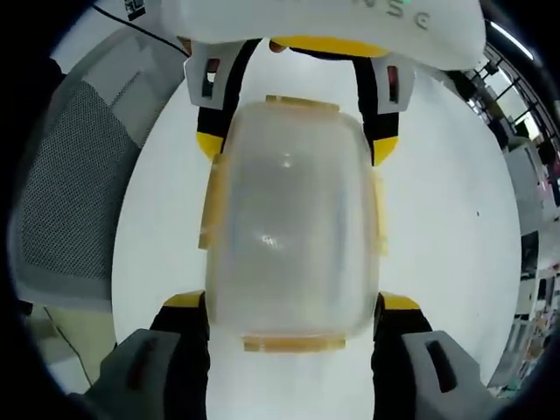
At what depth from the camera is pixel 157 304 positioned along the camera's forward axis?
0.143 meters

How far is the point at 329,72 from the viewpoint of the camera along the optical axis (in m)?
0.254

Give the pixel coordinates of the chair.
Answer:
(71, 174)

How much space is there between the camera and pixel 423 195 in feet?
0.686

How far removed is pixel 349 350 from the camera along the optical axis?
152 millimetres

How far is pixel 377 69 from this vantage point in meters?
0.064

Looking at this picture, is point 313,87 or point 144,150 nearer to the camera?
point 144,150

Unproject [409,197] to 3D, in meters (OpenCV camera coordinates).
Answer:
(0.159, -0.020, 0.204)

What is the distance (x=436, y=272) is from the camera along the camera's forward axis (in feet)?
0.602

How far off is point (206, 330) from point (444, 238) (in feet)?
0.984

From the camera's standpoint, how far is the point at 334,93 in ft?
0.778

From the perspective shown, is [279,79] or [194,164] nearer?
[194,164]

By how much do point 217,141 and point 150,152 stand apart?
0.150 metres

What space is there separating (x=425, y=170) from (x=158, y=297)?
387 mm

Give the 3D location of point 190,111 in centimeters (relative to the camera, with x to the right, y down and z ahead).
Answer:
(-13.4, -14.0, 20.4)

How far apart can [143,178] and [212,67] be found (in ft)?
0.583

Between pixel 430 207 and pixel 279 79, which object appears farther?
pixel 279 79

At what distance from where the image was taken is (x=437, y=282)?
0.180m
